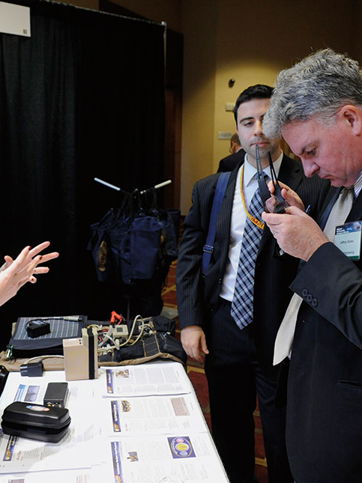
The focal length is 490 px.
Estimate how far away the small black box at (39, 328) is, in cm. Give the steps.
Edge pixels: (25, 329), (50, 329)
Actual span: about 8.9 cm
Span in pixels = 50 - 25 = 25 px
Depth = focal length * actual span / span in pixels = 490 * 8.9 / 25 = 174.4 cm
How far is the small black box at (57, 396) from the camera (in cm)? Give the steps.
Edge pixels: (55, 382), (55, 406)
Actual span: about 6.9 cm
Span in pixels = 406 - 382 = 24 px
Depth = focal length * actual span / span in pixels = 490 * 6.9 / 24 = 140.9 cm
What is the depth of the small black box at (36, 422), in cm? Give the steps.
Edge pixels: (1, 415), (69, 426)
Actual span: about 17.4 cm
Span in pixels = sqrt((69 - 1)^2 + (426 - 415)^2) = 69 px
Depth = focal length * actual span / span in pixels = 490 * 17.4 / 69 = 123.6 cm
